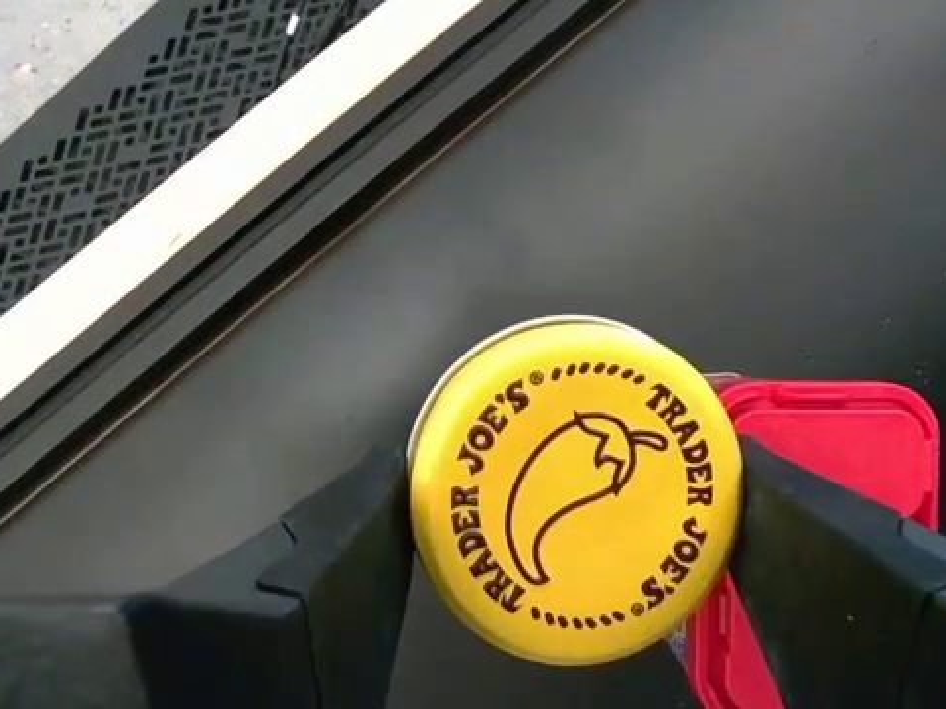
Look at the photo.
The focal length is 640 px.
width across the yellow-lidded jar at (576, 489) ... 4.7 cm.
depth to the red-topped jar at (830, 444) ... 11.6 cm.
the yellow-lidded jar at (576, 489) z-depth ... 8.7 cm.
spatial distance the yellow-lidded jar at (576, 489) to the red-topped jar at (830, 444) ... 5.8 cm.
